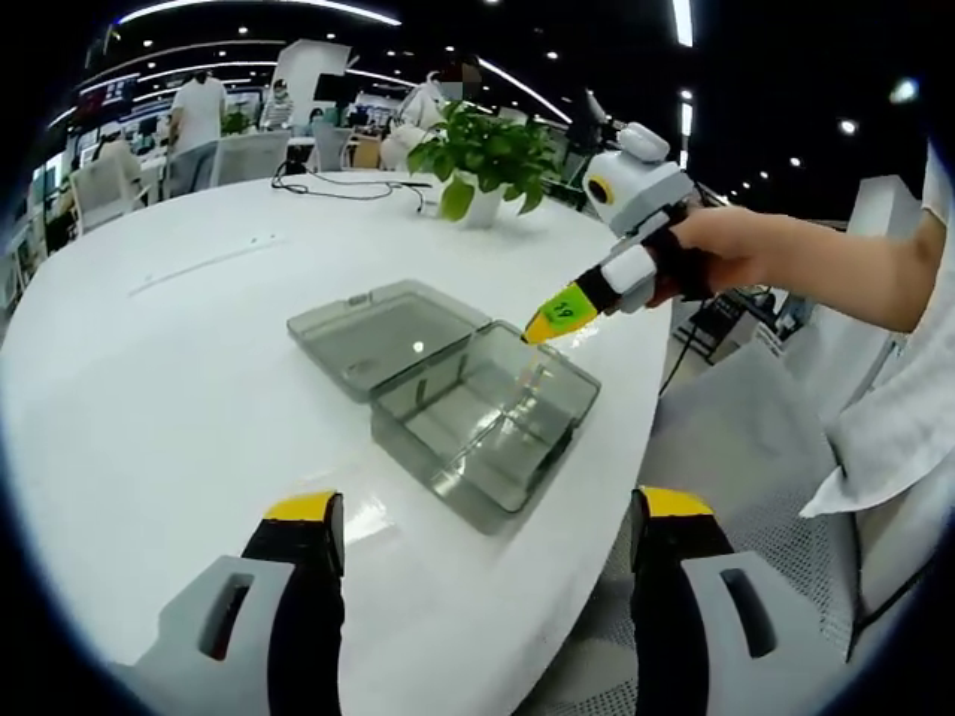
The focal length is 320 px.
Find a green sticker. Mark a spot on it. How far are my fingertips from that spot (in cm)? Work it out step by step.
Where the fingertips would meet: pixel (493, 503), depth ≈ 11.6 cm
Green sticker: pixel (569, 306), depth ≈ 19.8 cm
Forward = object depth - fingertip depth = 19.8 - 11.6 = 8.2 cm
Right of the fingertips ≈ 5.2 cm
Down from the fingertips ≈ -9.1 cm
Distance = √(forward² + right² + down²) = √(8.2² + 5.2² + (-9.1)²) = 13.3 cm
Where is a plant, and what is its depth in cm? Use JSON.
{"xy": [509, 155], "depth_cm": 55.5}
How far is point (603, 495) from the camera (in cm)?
22.7
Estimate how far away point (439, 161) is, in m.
0.57
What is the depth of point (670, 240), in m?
0.17
